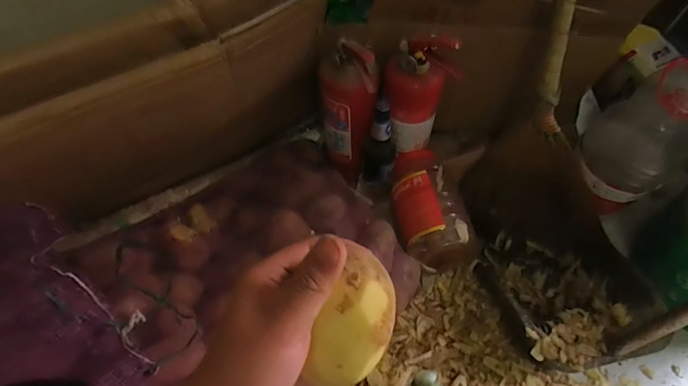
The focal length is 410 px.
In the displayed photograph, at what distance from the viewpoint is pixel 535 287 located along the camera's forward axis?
778 mm

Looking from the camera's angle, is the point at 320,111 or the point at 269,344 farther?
the point at 320,111

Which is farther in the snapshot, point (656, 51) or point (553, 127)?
point (656, 51)

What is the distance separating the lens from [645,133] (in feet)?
2.420

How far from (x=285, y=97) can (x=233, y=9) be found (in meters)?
0.230

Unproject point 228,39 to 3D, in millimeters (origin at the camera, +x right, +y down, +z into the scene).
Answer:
(-175, -234, 622)

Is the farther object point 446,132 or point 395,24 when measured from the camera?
point 446,132

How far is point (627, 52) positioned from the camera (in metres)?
1.021

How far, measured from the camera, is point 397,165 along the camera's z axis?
2.896ft

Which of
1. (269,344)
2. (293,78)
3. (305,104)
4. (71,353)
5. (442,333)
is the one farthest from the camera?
(305,104)

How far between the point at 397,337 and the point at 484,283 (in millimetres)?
207

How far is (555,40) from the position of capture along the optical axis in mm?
727

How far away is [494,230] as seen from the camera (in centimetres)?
86.8

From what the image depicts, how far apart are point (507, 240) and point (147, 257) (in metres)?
0.695

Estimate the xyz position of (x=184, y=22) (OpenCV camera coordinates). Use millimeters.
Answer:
(-245, -262, 626)

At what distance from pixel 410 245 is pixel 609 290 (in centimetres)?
40.6

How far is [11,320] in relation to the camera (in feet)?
1.479

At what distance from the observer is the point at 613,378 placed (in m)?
0.712

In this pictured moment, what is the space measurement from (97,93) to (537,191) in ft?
2.571

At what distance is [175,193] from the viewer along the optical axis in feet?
2.892

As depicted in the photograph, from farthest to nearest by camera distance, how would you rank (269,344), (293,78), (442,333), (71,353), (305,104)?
(305,104), (293,78), (442,333), (71,353), (269,344)

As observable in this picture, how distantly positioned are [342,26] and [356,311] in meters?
0.753

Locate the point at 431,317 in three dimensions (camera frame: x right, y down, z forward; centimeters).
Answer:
(16.5, 23.3, 76.6)
